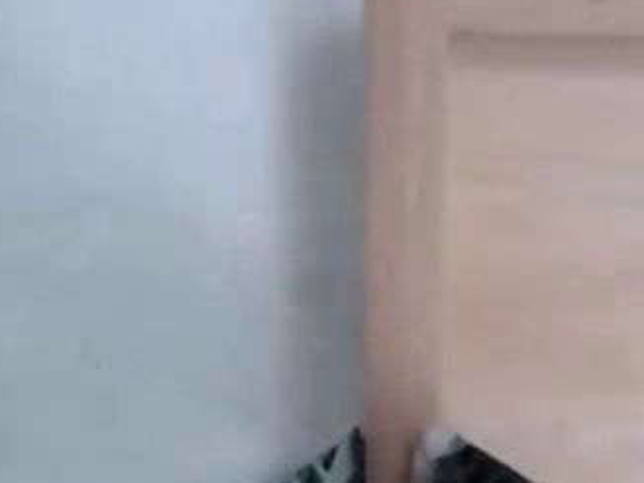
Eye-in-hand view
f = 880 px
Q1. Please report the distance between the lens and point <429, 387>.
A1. 120 millimeters

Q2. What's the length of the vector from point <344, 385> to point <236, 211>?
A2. 31 millimeters

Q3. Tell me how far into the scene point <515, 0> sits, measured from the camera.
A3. 110 millimeters

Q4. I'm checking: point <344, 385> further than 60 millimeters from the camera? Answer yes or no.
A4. yes

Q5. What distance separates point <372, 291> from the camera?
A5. 118 millimeters

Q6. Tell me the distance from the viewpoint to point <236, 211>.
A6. 132 millimeters

